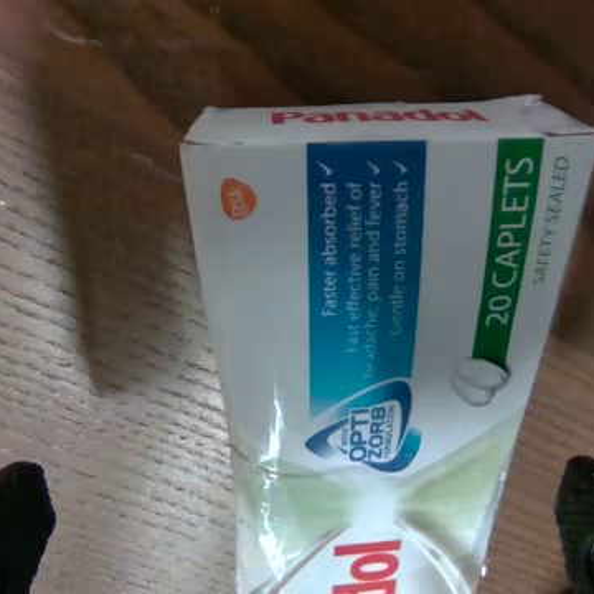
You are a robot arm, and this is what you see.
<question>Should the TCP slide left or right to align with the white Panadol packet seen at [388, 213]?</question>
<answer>right</answer>
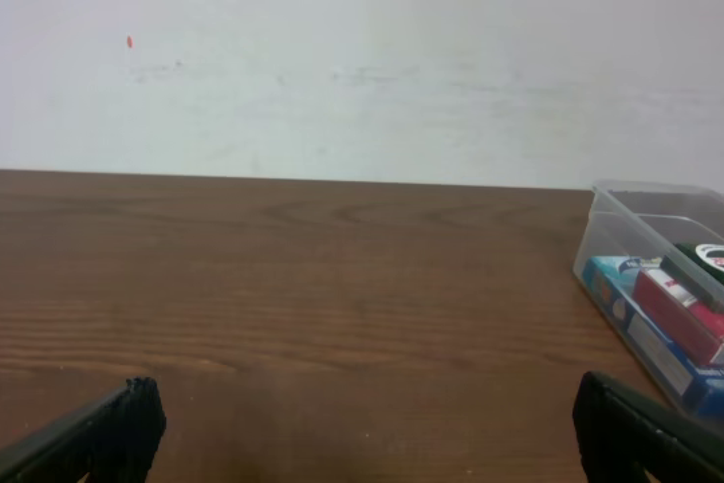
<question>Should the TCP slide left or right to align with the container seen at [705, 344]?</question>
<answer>right</answer>
